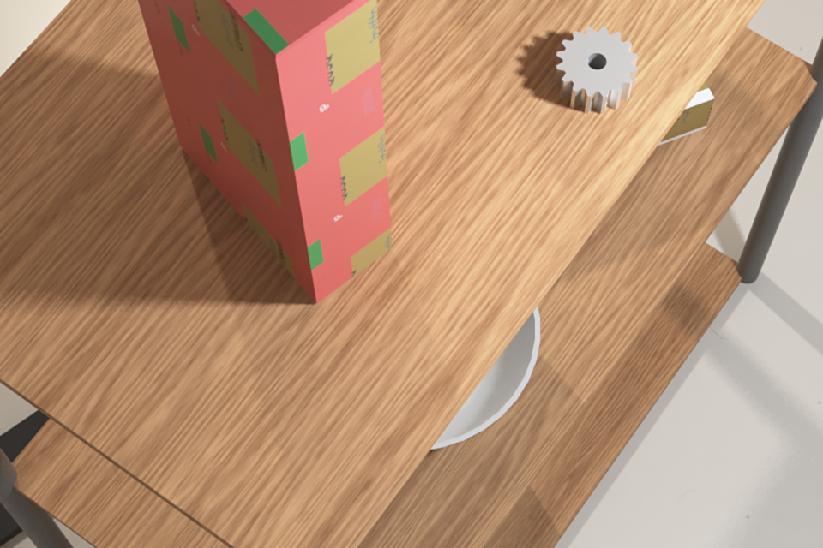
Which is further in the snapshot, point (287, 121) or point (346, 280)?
point (346, 280)

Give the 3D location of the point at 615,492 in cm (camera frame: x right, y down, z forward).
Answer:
(15.1, 16.1, 131.1)

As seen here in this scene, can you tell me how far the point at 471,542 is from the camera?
38.63 inches

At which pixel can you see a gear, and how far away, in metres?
(595, 69), 0.738 metres

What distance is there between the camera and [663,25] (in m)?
0.763

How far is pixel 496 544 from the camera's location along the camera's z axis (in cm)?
128.8

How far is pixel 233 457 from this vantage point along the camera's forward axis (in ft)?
2.258

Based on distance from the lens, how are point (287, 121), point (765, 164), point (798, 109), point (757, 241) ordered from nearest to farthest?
point (287, 121) → point (798, 109) → point (757, 241) → point (765, 164)

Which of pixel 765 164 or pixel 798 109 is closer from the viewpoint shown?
pixel 798 109

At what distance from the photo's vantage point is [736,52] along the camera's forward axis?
3.620ft

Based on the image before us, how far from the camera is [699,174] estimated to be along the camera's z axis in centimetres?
107.0

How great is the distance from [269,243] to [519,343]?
312mm

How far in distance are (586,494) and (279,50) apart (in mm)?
816

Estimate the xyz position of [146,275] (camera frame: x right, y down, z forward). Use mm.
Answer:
(-107, 1, 720)

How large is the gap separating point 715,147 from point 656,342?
0.987ft

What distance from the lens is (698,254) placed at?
137.8 cm

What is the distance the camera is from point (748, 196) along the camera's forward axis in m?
1.406

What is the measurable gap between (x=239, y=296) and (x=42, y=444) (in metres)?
0.336
